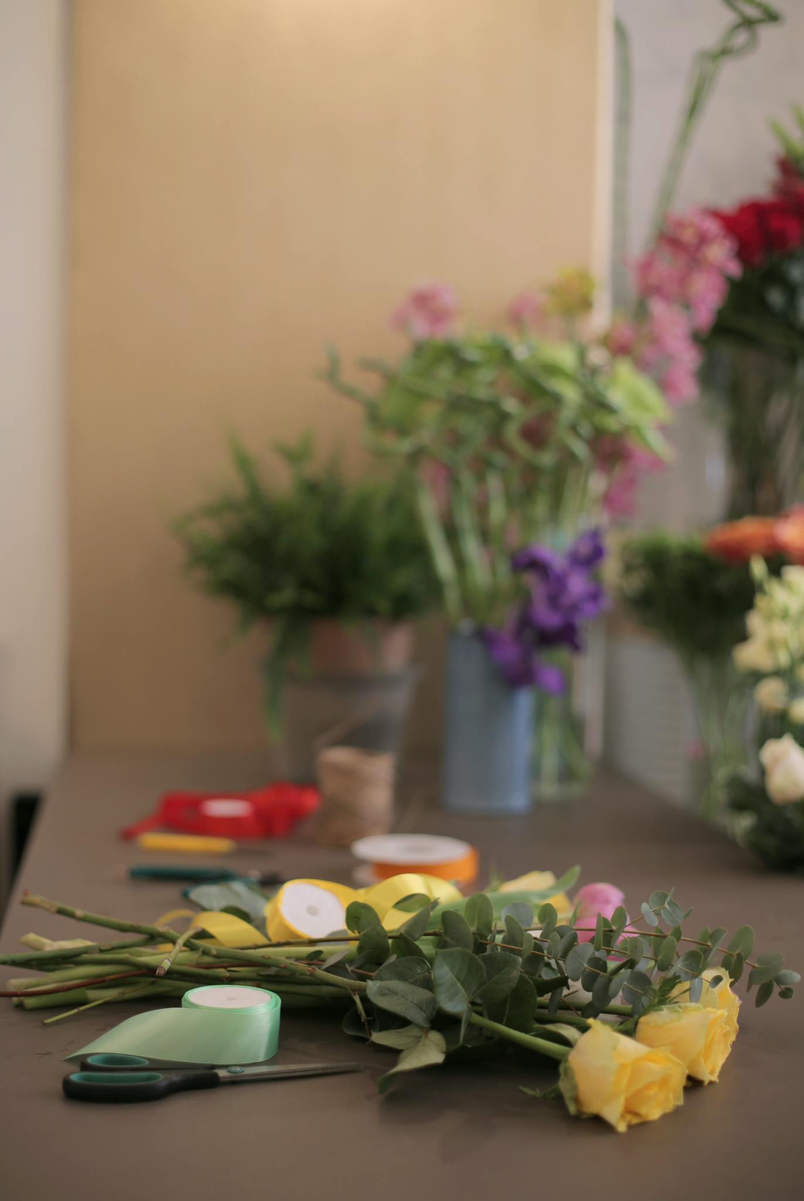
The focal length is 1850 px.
Compute the depth of the ball of twine at (354, 794) in camera coordinates. Answer in feet. Just the number. 5.9
Would you say the flower arrangement on shelf at (509, 484) sits under 4 feet away from the camera? No
what depth is the green satin ribbon spool at (199, 1030) at
Answer in feet. Just the number. 4.0
I want the one farther from the camera, the pair of scissors at (171, 1081) or the orange ribbon spool at (419, 857). orange ribbon spool
What is the distance between the orange ribbon spool at (419, 857) and the blue vase at (485, 733), measured point to point in feet? Just the number. 1.2
Along the viewing direction, how far away is the blue vase at (485, 733) in feet? Just the number. 6.5
How far from the camera would you say pixel (13, 783) is in feet? Just the number. 7.2
